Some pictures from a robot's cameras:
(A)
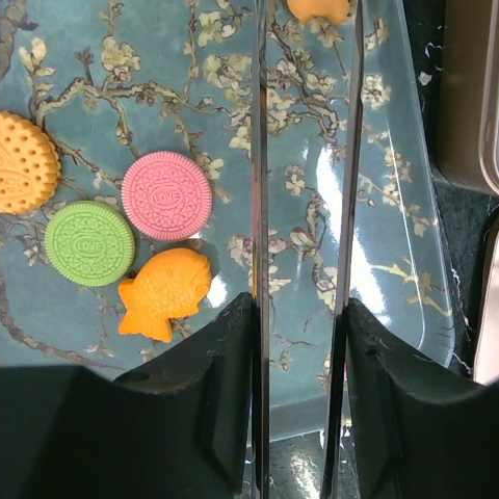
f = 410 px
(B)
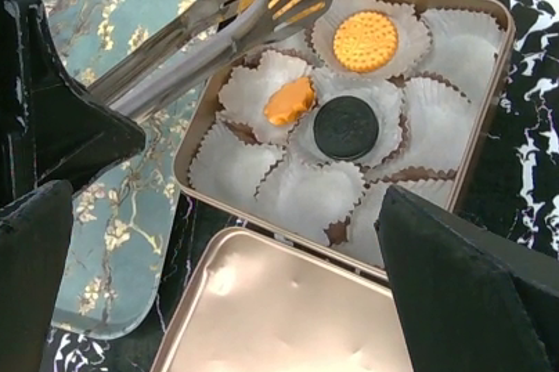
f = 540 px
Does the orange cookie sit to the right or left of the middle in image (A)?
left

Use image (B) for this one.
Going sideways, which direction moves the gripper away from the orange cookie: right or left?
left

